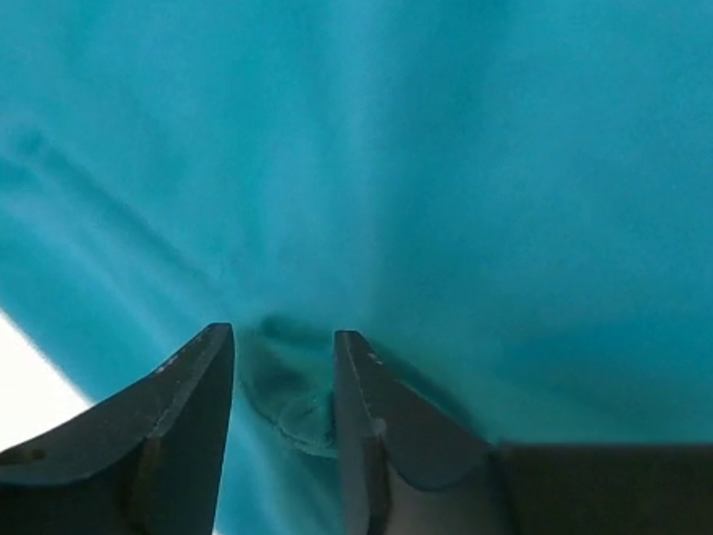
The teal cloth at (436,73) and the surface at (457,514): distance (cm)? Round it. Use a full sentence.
A string stretched from the teal cloth at (436,73) to the surface at (457,514) would measure 13 cm.
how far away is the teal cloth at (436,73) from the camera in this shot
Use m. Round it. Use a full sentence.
Seen from the camera, the teal cloth at (436,73) lies at a depth of 0.16 m.
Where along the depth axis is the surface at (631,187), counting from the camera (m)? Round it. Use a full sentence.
From the viewpoint of this photo, the surface at (631,187) is 0.14 m away.
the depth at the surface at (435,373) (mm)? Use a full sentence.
Relative to the camera, the surface at (435,373) sits at a depth of 167 mm.
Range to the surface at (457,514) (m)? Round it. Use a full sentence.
Looking through the camera, the surface at (457,514) is about 0.04 m away.
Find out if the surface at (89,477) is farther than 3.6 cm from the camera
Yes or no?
yes
